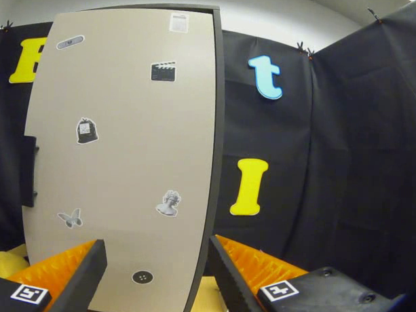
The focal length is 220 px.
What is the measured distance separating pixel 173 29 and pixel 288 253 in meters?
1.211

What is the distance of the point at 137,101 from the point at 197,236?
284 millimetres

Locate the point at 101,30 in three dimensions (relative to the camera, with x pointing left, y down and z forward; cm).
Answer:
(19.1, -28.0, 31.8)

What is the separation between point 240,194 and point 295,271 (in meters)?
0.880

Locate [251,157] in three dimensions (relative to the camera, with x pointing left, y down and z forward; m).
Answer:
(-0.200, 0.010, 0.982)

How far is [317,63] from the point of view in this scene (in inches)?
42.17

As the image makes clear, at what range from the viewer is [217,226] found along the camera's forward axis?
934mm

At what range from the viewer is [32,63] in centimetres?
73.1

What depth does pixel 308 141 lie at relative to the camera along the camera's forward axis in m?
1.068

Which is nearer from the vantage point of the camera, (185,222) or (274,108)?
(185,222)

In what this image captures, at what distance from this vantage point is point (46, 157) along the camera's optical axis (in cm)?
29.3

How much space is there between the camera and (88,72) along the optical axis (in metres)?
0.313

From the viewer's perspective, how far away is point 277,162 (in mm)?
1016

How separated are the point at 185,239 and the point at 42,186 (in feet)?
0.888

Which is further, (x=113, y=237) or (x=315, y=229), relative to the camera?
(x=315, y=229)

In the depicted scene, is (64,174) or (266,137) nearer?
(64,174)

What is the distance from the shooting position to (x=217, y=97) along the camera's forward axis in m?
0.369
